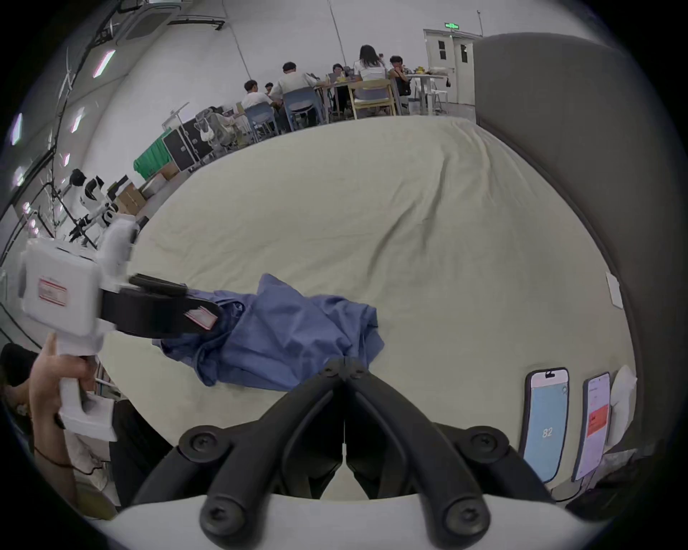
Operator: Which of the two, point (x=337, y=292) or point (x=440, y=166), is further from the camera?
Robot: Point (x=440, y=166)
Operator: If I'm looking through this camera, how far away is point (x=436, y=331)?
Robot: 0.236 meters
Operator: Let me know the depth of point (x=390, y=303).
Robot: 0.274 meters
